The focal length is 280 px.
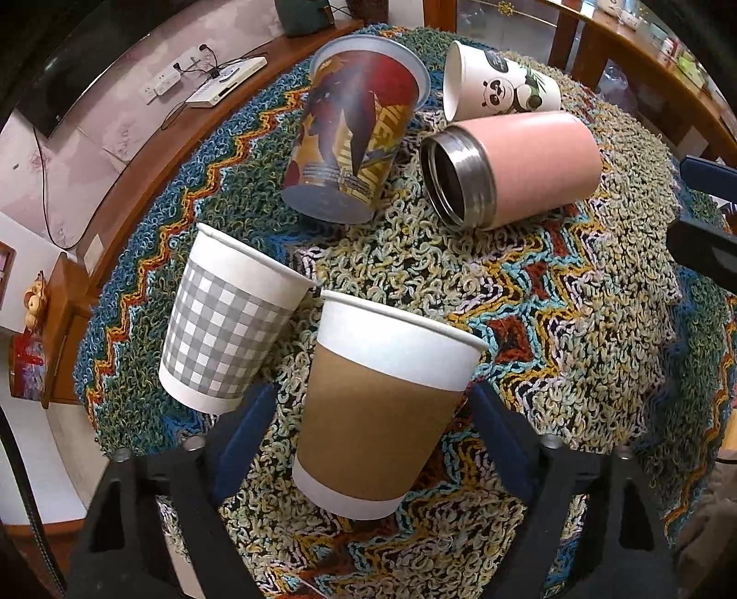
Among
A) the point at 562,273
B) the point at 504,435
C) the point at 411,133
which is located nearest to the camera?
the point at 504,435

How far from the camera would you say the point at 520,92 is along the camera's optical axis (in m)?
0.134

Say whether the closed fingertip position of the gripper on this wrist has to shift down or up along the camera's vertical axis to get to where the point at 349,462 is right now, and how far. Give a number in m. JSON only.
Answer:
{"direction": "down", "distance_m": 0.019}

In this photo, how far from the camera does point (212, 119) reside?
73.2cm

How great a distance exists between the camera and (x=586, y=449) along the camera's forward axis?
11.8 cm

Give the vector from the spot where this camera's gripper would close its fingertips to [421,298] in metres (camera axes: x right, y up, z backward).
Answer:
(0.029, 0.040, -0.026)

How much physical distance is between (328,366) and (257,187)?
0.171m

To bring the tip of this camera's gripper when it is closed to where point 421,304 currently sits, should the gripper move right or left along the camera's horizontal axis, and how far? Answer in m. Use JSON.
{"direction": "right", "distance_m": 0.029}

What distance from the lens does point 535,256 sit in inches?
5.91

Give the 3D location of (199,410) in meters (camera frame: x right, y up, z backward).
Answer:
(-0.084, -0.051, -0.116)

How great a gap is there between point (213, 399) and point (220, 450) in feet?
0.205

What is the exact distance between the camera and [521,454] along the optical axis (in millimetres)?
66

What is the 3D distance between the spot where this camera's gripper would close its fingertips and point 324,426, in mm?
41

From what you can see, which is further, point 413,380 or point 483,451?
point 483,451

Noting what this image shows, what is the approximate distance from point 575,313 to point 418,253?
106 millimetres

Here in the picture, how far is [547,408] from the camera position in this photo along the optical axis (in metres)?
0.131

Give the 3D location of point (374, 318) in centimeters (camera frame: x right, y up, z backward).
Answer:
(0.1, -0.3, -8.6)

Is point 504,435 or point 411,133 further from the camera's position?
point 411,133

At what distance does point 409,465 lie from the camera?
92mm

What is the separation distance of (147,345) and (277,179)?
0.171m

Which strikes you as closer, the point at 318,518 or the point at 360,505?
the point at 360,505

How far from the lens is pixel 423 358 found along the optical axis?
0.275 feet

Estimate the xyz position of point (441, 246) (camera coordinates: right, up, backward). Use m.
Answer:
(0.043, 0.037, -0.163)

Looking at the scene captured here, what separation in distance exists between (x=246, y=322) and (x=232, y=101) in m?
1.091

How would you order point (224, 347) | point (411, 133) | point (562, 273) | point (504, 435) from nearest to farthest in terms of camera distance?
point (504, 435), point (224, 347), point (562, 273), point (411, 133)

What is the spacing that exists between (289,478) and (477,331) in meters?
0.137

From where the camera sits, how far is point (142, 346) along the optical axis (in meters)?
0.178
